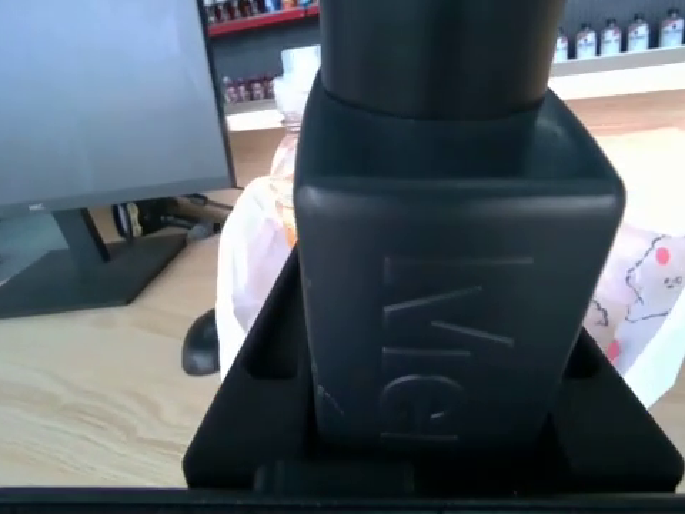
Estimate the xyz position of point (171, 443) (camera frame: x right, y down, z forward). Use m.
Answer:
(-0.120, 0.132, 0.338)

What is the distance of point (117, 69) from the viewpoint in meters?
0.527

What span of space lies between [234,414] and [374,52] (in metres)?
0.056

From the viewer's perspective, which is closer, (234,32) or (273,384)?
(273,384)

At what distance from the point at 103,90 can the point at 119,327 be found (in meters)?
0.263

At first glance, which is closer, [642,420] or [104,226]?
[642,420]

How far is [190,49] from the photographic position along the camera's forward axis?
508 mm

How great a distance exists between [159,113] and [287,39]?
1.641 m

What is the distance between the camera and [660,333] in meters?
0.239

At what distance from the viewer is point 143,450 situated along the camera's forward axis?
339 millimetres

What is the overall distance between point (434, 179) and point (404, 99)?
1.3 cm

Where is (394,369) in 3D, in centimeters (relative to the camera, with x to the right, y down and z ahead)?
(0.7, 1.5, 6.4)

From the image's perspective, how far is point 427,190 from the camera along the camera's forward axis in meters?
0.049

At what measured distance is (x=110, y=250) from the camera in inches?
26.63

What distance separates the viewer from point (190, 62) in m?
0.511

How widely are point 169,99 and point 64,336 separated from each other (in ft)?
0.907

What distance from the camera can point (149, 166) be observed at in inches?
21.50

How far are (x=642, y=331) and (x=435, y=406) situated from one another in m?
0.254

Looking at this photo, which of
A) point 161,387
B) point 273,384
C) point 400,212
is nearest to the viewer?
point 400,212

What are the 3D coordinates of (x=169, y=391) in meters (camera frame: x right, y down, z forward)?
(-0.141, 0.111, 0.390)

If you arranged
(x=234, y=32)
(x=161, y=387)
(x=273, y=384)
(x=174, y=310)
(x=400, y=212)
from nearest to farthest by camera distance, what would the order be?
(x=400, y=212) < (x=273, y=384) < (x=161, y=387) < (x=174, y=310) < (x=234, y=32)

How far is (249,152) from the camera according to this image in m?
0.650

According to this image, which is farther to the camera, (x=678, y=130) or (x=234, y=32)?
(x=234, y=32)
